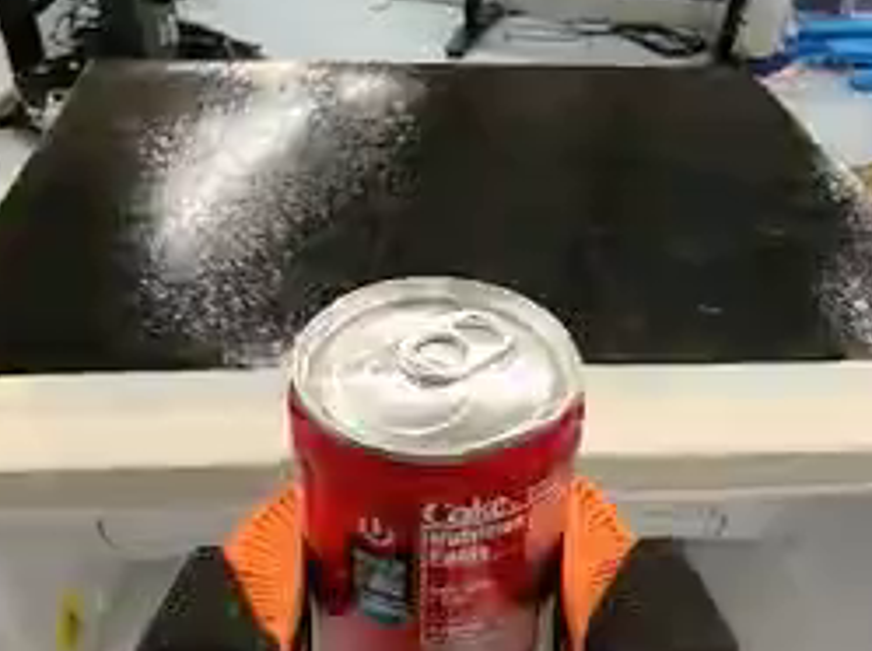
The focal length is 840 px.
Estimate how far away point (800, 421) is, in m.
0.314
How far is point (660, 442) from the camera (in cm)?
30.2
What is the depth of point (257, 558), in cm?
16.1
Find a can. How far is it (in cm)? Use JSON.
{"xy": [436, 386], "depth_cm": 15.6}
